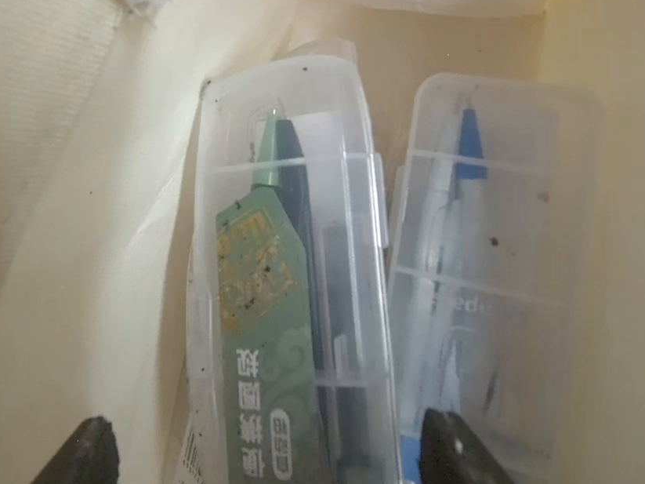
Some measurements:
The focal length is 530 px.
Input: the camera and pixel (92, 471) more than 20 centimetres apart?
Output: No
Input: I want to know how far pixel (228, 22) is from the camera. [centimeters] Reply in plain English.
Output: Roughly 11.5 centimetres.
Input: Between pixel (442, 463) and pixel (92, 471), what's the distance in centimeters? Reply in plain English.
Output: I get 5.9 centimetres.
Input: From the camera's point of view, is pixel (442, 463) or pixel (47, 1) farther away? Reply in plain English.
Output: Pixel (442, 463) is farther.
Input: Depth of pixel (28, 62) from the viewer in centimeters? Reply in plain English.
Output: The depth is 6.6 centimetres.
